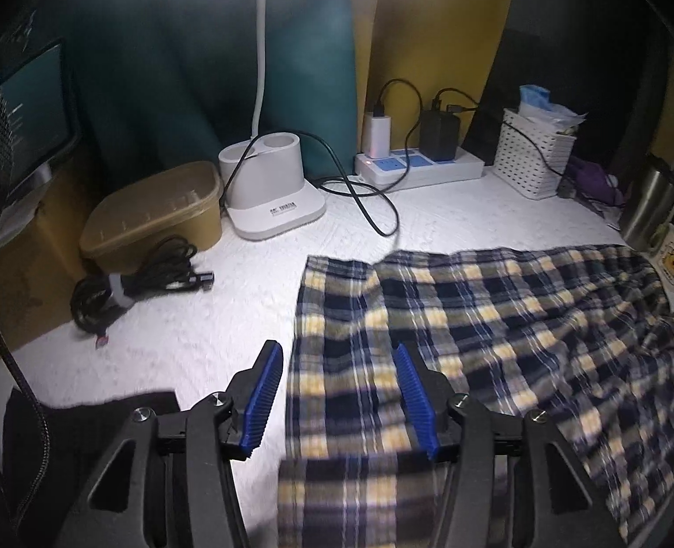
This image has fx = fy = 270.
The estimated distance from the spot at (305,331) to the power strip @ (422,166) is twenty-six centimetres.
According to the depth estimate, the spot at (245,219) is twenty-six centimetres from the camera.
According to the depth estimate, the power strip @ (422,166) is thirty-one centimetres from the camera.
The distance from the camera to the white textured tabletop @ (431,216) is twenty-eight centimetres.
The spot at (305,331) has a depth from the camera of eighteen centimetres.
